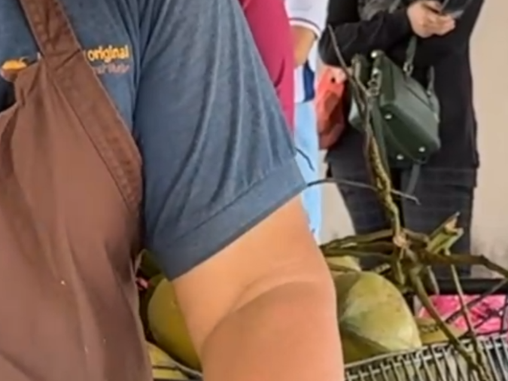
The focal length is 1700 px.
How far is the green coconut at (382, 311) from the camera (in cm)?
268.8
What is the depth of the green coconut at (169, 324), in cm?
263.5
